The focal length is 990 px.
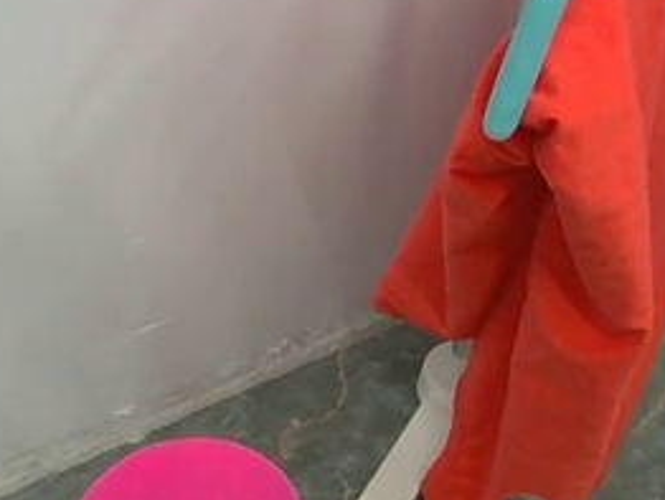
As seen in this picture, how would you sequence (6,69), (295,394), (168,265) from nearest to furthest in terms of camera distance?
1. (6,69)
2. (168,265)
3. (295,394)

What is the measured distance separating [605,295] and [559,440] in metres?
0.10

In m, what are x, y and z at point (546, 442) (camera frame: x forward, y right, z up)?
(0.473, 0.100, -0.092)

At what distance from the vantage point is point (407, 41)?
597 millimetres

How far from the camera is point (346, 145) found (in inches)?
24.28

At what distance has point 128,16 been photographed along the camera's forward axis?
0.48 meters

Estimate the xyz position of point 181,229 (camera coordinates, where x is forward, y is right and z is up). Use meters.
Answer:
(0.579, -0.089, 0.011)

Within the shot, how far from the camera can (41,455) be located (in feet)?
2.04

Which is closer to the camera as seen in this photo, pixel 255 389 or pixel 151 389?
pixel 151 389

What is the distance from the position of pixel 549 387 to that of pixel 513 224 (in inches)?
3.37

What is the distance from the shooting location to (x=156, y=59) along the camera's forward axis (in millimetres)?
506

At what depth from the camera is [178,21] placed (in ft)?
1.64

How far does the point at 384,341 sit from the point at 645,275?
0.36 m

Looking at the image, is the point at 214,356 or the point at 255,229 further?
the point at 214,356

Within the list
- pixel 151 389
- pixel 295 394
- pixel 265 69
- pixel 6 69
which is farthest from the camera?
pixel 295 394

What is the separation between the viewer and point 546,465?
0.48 metres

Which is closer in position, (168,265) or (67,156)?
(67,156)

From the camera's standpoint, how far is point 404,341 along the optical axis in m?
0.74

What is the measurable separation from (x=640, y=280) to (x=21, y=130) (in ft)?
0.96

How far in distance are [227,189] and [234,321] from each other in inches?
4.25

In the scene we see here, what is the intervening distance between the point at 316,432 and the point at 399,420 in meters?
0.06

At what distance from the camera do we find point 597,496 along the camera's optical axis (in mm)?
642

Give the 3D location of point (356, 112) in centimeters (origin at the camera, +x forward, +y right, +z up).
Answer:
(60.7, 1.3, 7.9)
